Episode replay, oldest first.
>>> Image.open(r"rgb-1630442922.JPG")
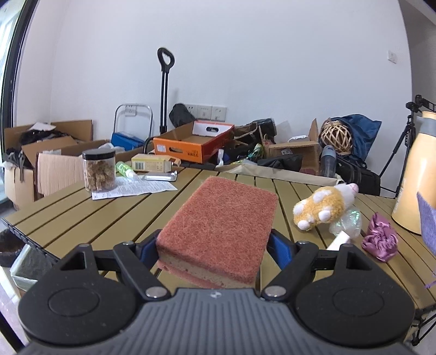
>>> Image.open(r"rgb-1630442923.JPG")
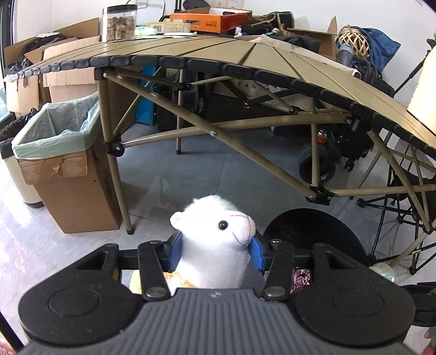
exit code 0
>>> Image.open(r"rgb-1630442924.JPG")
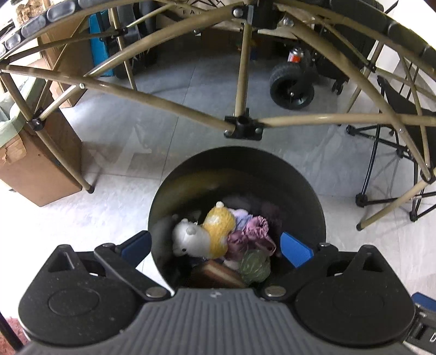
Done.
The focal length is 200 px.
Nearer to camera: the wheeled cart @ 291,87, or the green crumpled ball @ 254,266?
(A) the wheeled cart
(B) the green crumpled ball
B

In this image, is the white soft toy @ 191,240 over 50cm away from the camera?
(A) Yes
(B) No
B

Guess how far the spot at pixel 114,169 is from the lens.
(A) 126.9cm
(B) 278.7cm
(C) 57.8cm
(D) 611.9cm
C

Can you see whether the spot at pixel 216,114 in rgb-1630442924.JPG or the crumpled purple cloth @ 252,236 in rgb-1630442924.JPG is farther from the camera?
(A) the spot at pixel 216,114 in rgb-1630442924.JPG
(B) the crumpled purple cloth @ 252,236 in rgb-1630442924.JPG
A

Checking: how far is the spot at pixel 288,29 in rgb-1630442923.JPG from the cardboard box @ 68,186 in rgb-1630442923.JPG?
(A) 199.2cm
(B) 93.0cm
B

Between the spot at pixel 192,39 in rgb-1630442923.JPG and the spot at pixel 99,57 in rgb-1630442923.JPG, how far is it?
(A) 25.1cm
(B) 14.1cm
A

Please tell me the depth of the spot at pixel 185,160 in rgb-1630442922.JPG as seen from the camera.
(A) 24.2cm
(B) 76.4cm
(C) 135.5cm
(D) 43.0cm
B

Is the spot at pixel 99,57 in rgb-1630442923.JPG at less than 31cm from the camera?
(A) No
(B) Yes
B

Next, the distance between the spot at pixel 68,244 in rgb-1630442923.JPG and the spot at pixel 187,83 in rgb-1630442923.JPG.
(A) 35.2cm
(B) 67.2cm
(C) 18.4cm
B

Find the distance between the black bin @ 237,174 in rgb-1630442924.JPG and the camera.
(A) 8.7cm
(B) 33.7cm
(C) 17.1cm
B

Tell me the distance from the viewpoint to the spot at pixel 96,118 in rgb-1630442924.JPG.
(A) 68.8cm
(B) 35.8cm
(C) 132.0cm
A

